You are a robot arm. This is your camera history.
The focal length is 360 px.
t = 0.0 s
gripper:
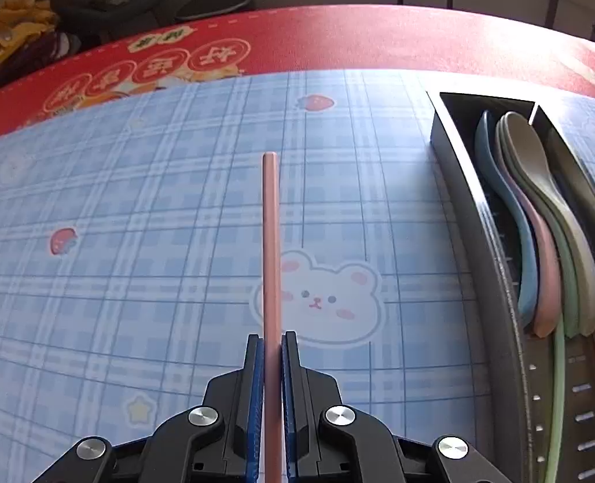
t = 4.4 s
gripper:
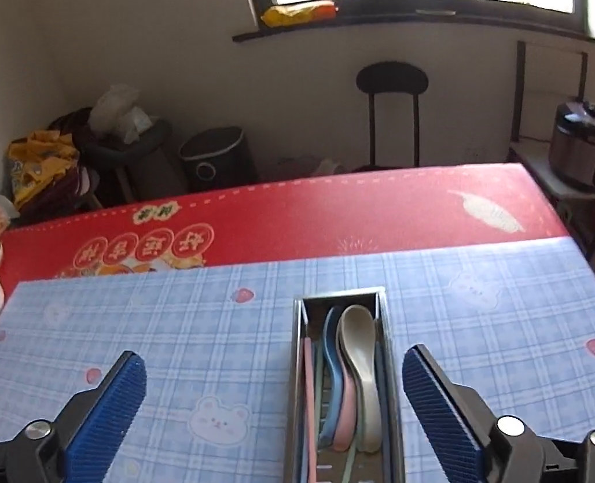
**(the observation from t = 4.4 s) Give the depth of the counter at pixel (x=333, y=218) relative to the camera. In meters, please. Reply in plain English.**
The photo places the counter at pixel (x=333, y=218) at a depth of 0.537 m.

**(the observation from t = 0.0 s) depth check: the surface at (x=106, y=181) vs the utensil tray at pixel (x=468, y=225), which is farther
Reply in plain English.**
Depth comparison of the surface at (x=106, y=181) and the utensil tray at pixel (x=468, y=225): the farther is the surface at (x=106, y=181).

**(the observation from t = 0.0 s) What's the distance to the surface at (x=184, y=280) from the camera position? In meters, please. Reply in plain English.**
The surface at (x=184, y=280) is at a depth of 0.193 m.

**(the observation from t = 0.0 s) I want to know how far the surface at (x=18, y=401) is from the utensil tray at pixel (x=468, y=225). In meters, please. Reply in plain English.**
The vector from the surface at (x=18, y=401) to the utensil tray at pixel (x=468, y=225) has a length of 0.284 m.

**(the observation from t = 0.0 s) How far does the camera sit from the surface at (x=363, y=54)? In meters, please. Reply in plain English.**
The camera is separated from the surface at (x=363, y=54) by 0.323 m.

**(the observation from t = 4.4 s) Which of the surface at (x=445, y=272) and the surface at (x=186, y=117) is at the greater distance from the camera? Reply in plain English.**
From the camera's viewpoint, the farther of the surface at (x=445, y=272) and the surface at (x=186, y=117) is the surface at (x=186, y=117).

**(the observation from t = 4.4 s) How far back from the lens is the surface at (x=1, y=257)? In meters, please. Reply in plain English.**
The depth of the surface at (x=1, y=257) is 0.614 m.

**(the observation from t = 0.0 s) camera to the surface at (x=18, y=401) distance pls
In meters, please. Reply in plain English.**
The surface at (x=18, y=401) sits 0.153 m from the camera.

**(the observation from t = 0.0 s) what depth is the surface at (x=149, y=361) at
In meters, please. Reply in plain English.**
The distance from the camera to the surface at (x=149, y=361) is 0.167 m.

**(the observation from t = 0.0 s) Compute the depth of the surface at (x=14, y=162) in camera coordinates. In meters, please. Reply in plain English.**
In camera coordinates, the surface at (x=14, y=162) has a depth of 0.299 m.

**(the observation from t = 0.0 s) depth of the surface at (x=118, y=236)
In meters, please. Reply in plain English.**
The camera sees the surface at (x=118, y=236) at a depth of 0.218 m.

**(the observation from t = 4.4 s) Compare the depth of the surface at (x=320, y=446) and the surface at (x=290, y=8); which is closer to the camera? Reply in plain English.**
Comparing how far the surface at (x=320, y=446) and the surface at (x=290, y=8) are from the camera, the nearer is the surface at (x=320, y=446).

